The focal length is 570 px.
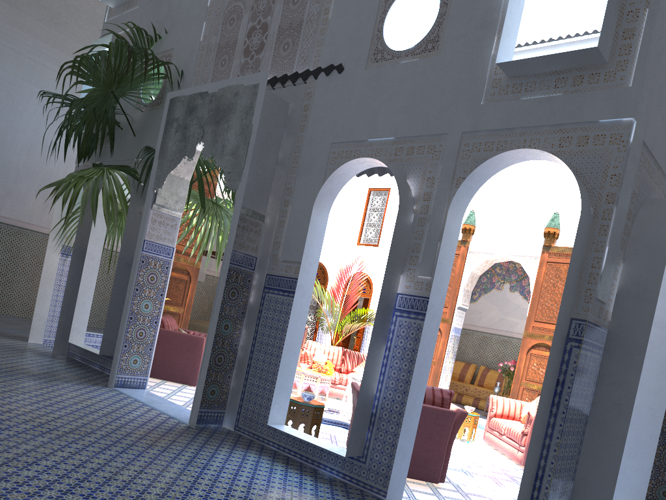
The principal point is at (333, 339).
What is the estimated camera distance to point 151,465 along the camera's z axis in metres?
2.78

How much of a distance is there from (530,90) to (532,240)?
16.5 feet

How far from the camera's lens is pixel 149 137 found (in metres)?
5.20

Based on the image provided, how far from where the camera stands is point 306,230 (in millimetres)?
3697

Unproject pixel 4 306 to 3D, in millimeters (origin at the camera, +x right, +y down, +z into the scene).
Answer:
(-4887, -493, 8486)

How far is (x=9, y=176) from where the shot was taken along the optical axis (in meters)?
8.23

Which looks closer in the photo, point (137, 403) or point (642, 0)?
point (642, 0)

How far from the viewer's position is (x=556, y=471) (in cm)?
252

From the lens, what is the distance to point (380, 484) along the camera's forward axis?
10.1 feet

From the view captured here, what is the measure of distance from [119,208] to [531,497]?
5.40 metres

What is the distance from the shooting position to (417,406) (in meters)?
2.94

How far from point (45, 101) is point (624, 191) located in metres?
8.57

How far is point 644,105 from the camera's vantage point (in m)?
2.52

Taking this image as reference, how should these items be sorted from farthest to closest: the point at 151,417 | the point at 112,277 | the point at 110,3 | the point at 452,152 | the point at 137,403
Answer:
1. the point at 112,277
2. the point at 110,3
3. the point at 137,403
4. the point at 151,417
5. the point at 452,152

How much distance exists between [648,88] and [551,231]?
4945 mm

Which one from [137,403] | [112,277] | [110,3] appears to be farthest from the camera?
[112,277]

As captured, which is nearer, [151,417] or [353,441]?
[353,441]

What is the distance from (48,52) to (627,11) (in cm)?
843

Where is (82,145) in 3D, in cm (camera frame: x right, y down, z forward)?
(-222, -172, 504)

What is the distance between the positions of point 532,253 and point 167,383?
4.89m

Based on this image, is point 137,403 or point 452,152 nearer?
point 452,152

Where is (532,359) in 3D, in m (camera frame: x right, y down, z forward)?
(2.55, 0.24, 7.29)

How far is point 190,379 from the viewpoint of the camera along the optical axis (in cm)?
597
